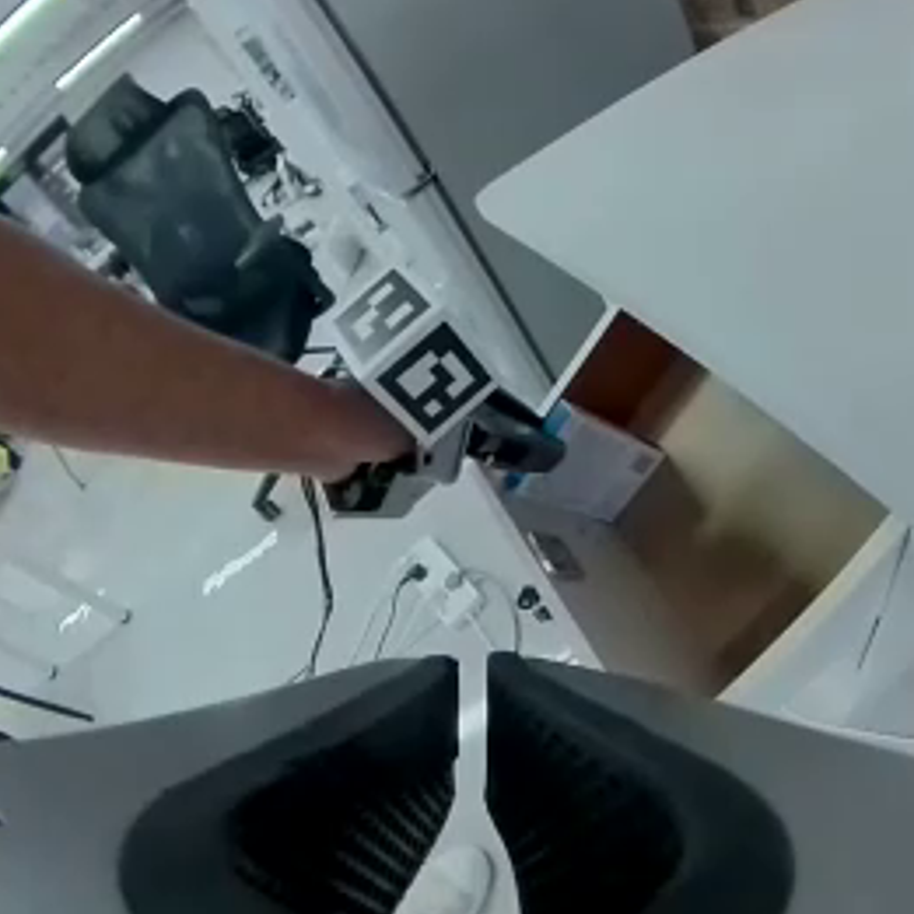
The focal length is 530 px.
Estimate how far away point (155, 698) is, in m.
1.35
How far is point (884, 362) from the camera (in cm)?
17.5
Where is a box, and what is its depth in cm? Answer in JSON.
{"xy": [604, 474], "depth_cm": 48.1}
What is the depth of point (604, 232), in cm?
31.9
